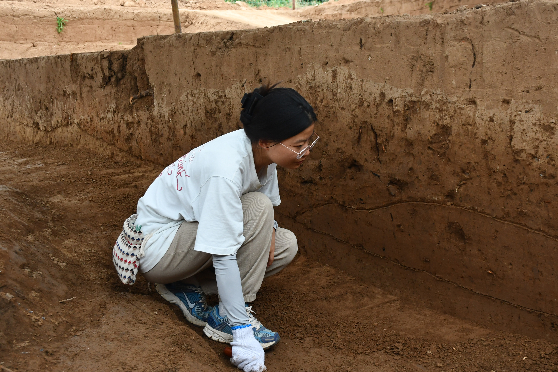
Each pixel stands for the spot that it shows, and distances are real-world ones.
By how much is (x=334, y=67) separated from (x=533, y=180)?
1.02 metres

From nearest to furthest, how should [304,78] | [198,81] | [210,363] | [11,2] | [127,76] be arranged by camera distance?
[210,363], [304,78], [198,81], [127,76], [11,2]

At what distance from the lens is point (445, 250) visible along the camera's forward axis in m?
2.19

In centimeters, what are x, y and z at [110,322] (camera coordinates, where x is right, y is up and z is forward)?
(-60, -48, 176)

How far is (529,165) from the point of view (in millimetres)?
1866

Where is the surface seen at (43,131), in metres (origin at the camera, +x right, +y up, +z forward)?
(-2.24, 0.52, 4.67)

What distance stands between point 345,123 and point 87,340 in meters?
1.47

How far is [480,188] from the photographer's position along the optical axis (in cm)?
202

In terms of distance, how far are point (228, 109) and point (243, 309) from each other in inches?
58.1

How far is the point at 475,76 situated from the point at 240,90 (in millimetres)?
1303

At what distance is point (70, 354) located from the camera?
4.97 ft

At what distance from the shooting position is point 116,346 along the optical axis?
1.59 m

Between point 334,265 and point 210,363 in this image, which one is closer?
point 210,363

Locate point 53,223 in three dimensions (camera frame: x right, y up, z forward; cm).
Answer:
(-116, -19, 255)

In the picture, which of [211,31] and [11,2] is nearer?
[211,31]

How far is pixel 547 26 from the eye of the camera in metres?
1.73

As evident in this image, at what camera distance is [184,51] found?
10.1 feet

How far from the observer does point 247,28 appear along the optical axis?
6616 millimetres

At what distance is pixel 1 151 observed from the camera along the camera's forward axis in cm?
473

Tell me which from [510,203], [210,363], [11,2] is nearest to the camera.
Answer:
[210,363]

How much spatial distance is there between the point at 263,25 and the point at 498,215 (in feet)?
25.2

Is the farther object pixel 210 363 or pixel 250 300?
pixel 250 300

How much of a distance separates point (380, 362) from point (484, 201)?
0.78 m
